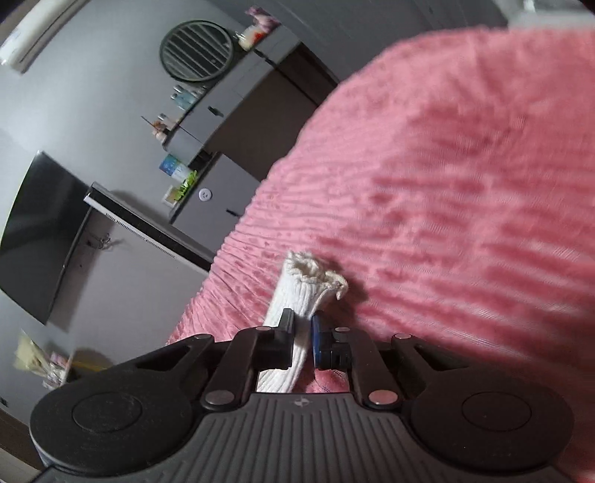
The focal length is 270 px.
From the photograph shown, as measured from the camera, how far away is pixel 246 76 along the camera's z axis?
107.2 cm

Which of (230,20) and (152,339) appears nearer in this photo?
(230,20)

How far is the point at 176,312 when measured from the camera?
1681mm

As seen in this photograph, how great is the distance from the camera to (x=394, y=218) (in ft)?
0.47

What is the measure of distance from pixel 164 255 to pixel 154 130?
75.7 cm

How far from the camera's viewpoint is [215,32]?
1.20 m

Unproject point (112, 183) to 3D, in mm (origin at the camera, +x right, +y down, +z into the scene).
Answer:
(-1050, -368, 1243)

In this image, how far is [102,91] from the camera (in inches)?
41.41

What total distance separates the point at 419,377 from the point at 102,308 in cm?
195.4

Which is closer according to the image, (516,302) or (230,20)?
(516,302)

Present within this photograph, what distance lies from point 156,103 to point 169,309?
50.21 inches

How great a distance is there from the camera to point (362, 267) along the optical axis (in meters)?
0.15

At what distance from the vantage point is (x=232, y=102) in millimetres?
1084

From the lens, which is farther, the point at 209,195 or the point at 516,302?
the point at 209,195

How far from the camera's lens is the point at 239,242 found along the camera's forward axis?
319mm

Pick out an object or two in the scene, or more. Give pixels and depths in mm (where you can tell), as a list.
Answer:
- dark wall-mounted TV screen (41, 238)
- frayed cuff (316, 273): 151 mm

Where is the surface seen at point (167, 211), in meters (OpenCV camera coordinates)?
(-0.749, -0.217, 1.409)

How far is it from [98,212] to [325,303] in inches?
67.26
